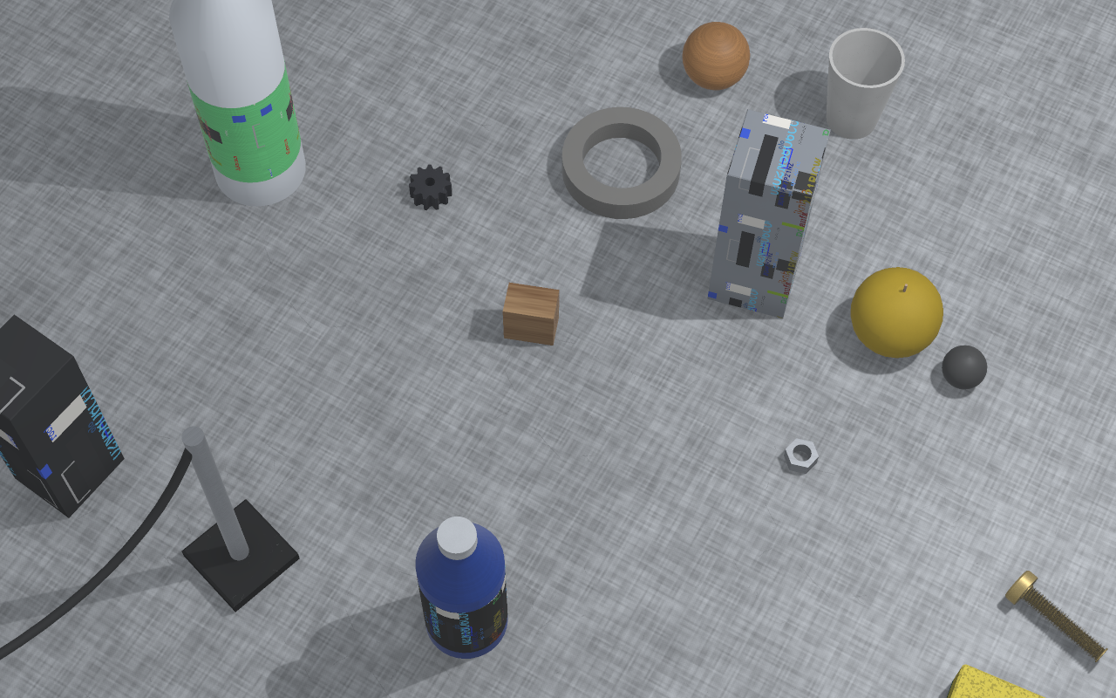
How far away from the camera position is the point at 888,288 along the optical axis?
1538 mm

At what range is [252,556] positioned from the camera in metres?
1.475

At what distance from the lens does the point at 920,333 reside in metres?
1.535

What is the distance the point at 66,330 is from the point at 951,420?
31.87 inches

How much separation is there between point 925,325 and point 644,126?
343mm

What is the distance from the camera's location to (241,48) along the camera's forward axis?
1465 mm

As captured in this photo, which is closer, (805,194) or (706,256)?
(805,194)

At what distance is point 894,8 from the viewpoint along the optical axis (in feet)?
5.863

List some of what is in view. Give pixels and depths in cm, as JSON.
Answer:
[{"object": "nut", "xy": [803, 448], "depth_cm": 153.5}, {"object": "box", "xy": [51, 420], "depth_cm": 139.3}]

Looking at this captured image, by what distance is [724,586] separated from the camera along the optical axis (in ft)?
4.854

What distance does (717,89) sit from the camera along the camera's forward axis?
1712mm

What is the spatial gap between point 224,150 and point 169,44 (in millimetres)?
229

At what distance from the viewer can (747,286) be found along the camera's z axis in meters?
1.578

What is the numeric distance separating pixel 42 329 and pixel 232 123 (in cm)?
26.4

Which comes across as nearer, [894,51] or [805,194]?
[805,194]

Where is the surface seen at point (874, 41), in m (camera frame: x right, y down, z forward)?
(0.303, -0.293, 1.659)

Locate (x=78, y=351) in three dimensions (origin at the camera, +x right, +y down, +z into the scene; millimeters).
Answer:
(-438, 2, 1587)

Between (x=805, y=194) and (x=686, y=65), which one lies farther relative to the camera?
(x=686, y=65)
